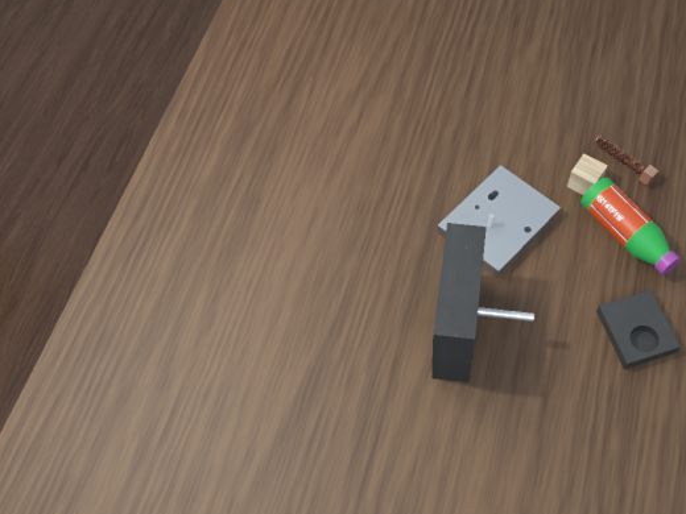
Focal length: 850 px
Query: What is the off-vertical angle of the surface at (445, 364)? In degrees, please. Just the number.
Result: 0
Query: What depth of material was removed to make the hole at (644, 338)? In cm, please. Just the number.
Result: 1.4
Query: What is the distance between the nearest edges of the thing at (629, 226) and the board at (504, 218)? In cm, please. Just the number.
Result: 2.7
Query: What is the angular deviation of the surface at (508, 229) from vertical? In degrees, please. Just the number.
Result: 90
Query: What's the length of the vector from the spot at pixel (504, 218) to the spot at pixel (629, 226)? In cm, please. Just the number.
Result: 15.7
